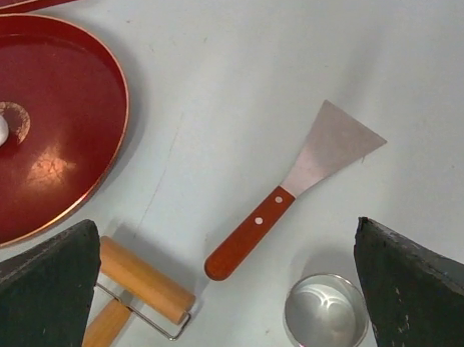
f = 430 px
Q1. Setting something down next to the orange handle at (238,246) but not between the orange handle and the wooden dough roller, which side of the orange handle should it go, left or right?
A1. right

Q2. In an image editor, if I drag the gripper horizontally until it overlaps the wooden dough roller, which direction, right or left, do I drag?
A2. left

